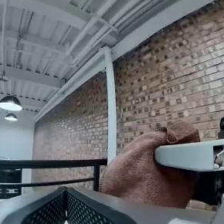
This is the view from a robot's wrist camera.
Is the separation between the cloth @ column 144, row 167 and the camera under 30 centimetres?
Yes.
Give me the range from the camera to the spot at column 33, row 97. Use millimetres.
I'd estimate 3771 millimetres.
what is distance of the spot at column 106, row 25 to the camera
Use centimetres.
The camera is 136.7 centimetres from the spot at column 106, row 25.
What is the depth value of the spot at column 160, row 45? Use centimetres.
Maybe 129.3 centimetres.
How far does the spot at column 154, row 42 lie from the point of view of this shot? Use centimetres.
135.2 centimetres or so.
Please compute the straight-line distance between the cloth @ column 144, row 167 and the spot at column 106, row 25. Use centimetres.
It's about 167.3 centimetres.
